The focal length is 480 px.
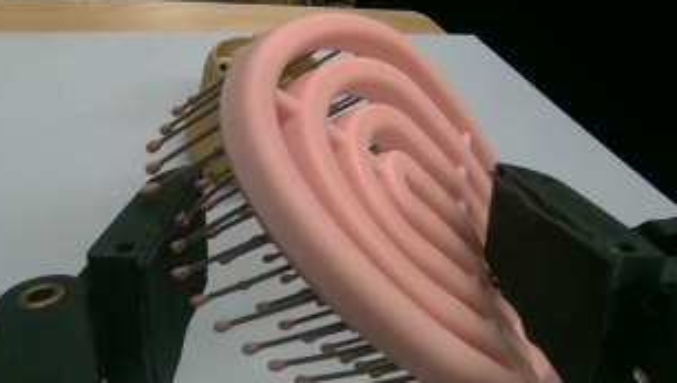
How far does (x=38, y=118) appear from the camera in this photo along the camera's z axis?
30.4 cm

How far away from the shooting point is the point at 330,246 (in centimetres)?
6.8

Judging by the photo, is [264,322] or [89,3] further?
[89,3]

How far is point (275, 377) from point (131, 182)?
0.150 meters

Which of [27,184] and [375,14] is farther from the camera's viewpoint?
[375,14]

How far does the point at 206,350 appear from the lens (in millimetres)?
242

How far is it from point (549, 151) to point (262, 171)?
50.8 centimetres

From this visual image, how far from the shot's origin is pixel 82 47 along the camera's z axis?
0.370 m

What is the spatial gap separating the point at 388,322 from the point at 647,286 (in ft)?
0.120

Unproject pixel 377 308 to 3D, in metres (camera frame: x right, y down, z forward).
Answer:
(0.005, 0.016, 0.069)

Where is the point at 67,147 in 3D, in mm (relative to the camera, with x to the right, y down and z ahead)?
(-176, -29, 296)

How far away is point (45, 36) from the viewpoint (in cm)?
36.2

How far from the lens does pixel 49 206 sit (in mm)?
263

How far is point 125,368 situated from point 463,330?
53mm

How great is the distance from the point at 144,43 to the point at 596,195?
44.6 centimetres

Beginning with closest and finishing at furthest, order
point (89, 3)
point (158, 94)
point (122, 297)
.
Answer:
1. point (122, 297)
2. point (158, 94)
3. point (89, 3)

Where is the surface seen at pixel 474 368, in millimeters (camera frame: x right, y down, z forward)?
(20, 26, 75)

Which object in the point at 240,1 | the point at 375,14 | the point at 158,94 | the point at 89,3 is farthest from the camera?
the point at 240,1

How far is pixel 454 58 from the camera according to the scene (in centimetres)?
60.2

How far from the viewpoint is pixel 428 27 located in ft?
2.305

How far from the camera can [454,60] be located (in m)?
0.599

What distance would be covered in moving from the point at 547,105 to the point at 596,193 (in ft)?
0.508

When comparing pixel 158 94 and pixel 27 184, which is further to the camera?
pixel 158 94
